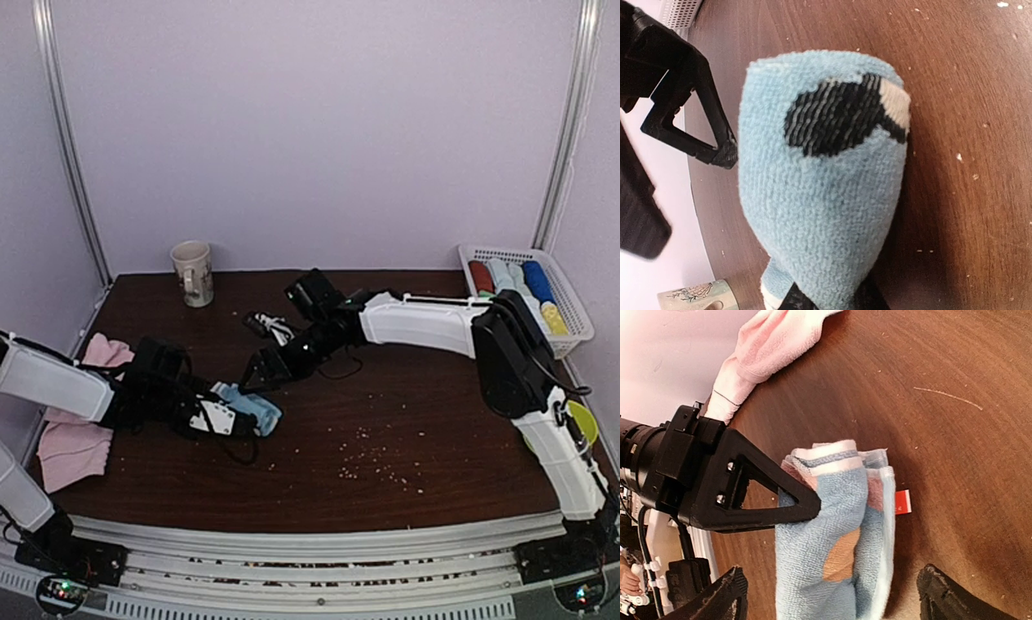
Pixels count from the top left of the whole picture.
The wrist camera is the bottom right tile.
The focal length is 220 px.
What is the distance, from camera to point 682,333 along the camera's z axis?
31.7cm

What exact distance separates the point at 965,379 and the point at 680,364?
51.4 cm

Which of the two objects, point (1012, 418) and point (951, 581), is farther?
point (1012, 418)

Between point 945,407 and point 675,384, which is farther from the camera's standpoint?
point 675,384

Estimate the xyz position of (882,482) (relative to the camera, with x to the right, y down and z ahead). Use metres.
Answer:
(0.033, 0.011, 0.133)

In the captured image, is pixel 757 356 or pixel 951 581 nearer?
pixel 951 581

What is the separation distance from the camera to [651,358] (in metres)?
0.32

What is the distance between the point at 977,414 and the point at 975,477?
42 mm

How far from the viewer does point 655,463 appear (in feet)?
0.31

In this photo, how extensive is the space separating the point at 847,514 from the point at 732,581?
0.07 meters

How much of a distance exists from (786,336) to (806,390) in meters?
0.10

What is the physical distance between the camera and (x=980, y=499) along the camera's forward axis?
111mm

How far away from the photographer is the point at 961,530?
0.11 m

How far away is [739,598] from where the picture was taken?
82 mm

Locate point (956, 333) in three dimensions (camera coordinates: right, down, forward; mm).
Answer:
(104, -106, 136)

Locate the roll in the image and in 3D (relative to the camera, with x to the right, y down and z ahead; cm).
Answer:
(833,555), at (0.2, 5.3, 11.8)

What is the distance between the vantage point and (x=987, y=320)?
0.391ft

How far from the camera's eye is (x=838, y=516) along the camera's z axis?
124 mm
